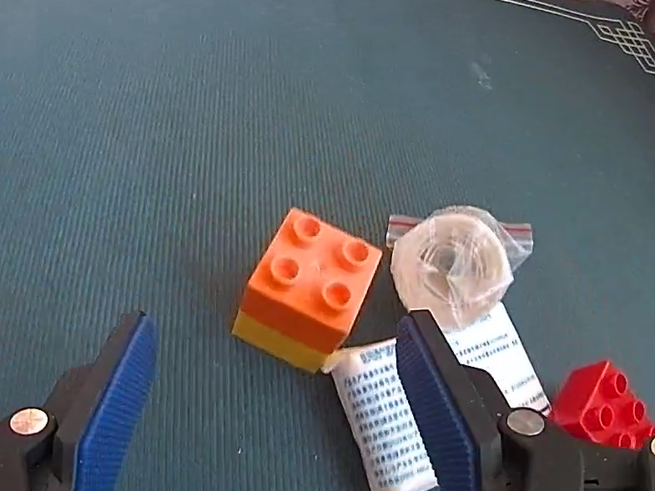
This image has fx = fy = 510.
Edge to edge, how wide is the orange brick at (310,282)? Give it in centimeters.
Close to 3.1 cm.
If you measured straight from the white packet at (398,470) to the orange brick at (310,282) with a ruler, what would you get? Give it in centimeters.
I get 6.4 cm.
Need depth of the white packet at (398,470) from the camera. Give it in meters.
0.132 m, roughly.
